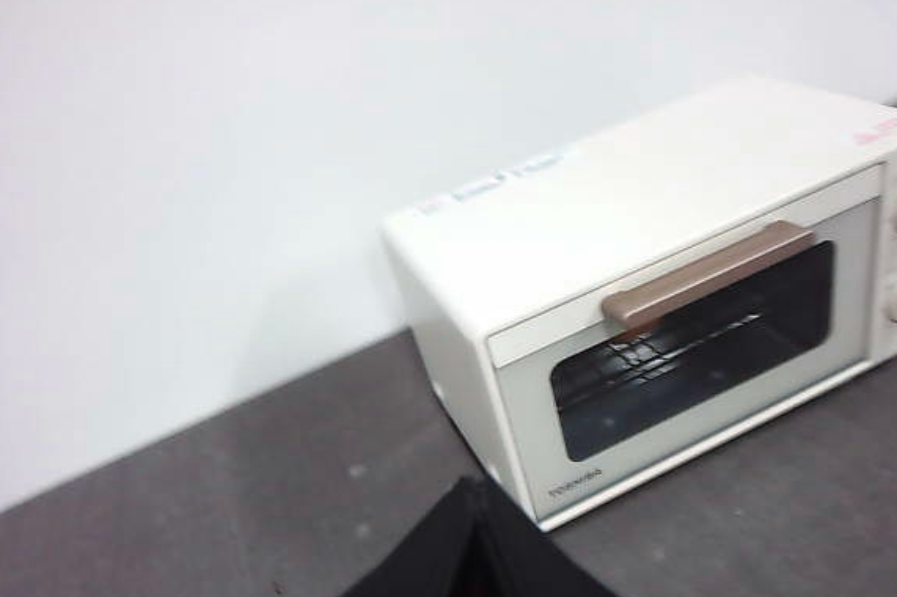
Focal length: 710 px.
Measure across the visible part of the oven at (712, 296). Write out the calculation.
Physical size ≈ 26.3 cm
Edge pixels: (630, 121), (770, 418)
Apparent size = sqrt((770 - 630)^2 + (418 - 121)^2) = 328 px
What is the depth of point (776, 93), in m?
0.567
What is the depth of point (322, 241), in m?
0.738
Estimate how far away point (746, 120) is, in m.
0.542
